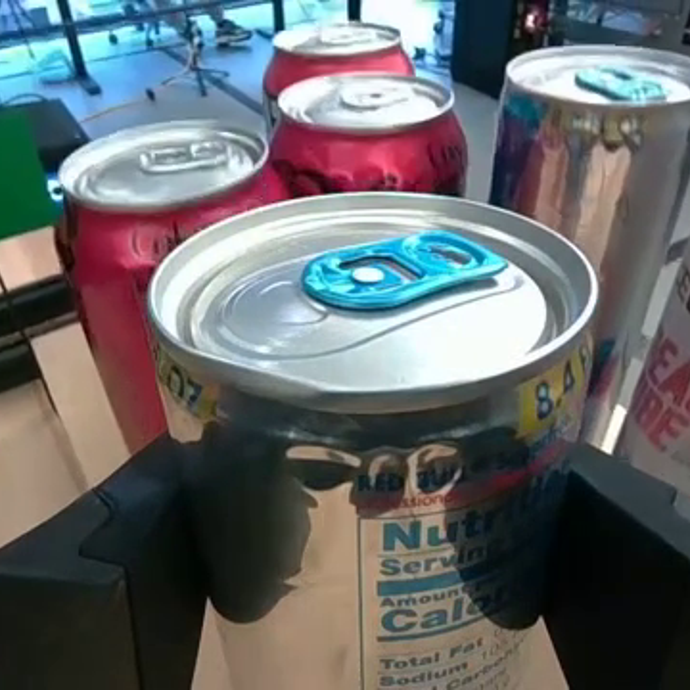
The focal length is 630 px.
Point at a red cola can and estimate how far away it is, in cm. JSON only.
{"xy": [351, 46], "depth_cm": 24.3}
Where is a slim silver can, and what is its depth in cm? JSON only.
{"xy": [372, 317], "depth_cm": 7.3}
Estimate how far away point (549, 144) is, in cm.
15.5
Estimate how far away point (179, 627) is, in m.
0.076
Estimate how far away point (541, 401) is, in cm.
6.6
